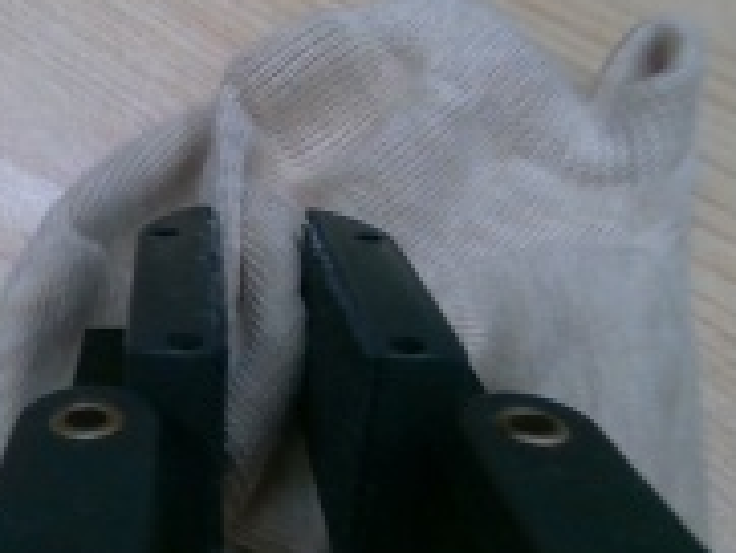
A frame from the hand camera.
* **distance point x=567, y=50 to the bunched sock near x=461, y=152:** 1.8 inches
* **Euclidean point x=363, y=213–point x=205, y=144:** 0.9 inches
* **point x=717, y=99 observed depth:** 6.4 inches
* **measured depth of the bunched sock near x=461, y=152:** 4.9 inches
